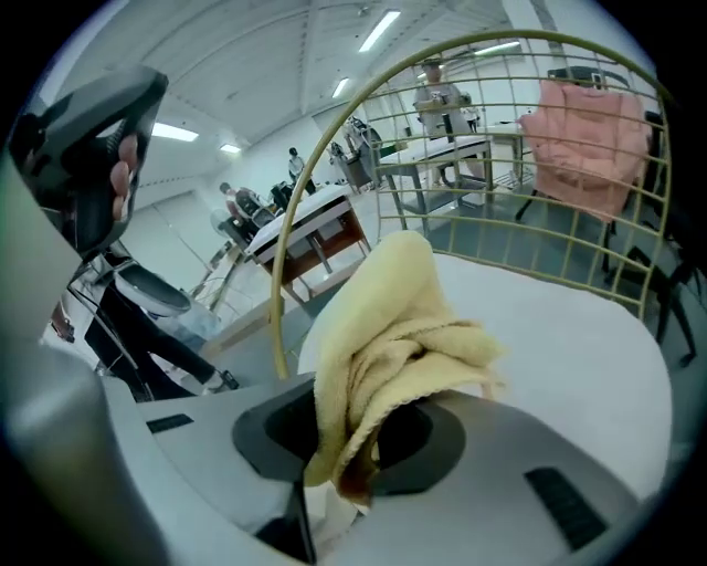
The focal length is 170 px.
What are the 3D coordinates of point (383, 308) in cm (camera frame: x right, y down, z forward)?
(1.2, 1.0, 6.9)

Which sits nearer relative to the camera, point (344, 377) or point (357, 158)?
point (344, 377)

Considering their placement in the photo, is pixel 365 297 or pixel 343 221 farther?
pixel 343 221

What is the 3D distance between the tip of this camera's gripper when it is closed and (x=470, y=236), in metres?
1.150

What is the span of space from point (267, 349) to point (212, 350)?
3.612 ft

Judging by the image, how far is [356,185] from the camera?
333.2 centimetres

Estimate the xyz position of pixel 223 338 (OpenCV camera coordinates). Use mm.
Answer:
(-1359, 544, 1419)

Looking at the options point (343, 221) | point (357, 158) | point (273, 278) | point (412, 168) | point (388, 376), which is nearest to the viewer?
point (388, 376)

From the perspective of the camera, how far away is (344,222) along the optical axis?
1201 mm

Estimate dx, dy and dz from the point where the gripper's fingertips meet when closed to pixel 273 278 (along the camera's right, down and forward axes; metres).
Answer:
(-0.106, -0.065, 0.111)

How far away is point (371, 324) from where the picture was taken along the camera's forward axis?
0.069 meters

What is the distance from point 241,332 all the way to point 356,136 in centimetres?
349.2

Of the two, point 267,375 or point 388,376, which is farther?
point 267,375

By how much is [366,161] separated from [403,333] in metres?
3.815

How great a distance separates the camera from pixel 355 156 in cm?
291.5

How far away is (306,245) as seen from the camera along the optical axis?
1.193 metres

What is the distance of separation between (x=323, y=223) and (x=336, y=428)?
0.848 metres

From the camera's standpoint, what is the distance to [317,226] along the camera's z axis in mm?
805

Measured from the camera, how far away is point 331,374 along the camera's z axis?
6.5 centimetres

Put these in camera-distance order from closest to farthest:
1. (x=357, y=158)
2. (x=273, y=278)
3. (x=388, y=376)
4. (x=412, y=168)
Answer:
(x=388, y=376)
(x=273, y=278)
(x=412, y=168)
(x=357, y=158)

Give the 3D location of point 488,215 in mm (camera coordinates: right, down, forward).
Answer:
(934, -498, 924)

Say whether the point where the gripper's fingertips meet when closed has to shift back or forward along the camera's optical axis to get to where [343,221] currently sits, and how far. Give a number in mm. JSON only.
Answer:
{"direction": "forward", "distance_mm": 1085}

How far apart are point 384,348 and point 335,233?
49.28 inches

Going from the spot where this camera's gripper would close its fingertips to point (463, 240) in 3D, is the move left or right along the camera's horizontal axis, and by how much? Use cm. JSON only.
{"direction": "right", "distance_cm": 68.3}

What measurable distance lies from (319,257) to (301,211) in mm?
372

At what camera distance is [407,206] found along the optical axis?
1.091 meters

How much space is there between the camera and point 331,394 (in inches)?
2.55
